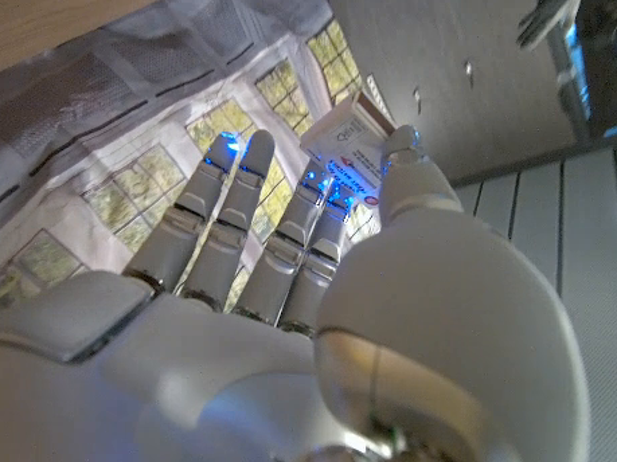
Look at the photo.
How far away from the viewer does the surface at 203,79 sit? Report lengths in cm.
63.1 centimeters
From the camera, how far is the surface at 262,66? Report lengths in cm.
77.5 centimeters
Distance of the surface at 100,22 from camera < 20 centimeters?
Nope
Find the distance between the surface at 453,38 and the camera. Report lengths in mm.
1729 millimeters
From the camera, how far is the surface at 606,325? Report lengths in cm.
111.2 centimeters
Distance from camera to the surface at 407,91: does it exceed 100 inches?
Nope
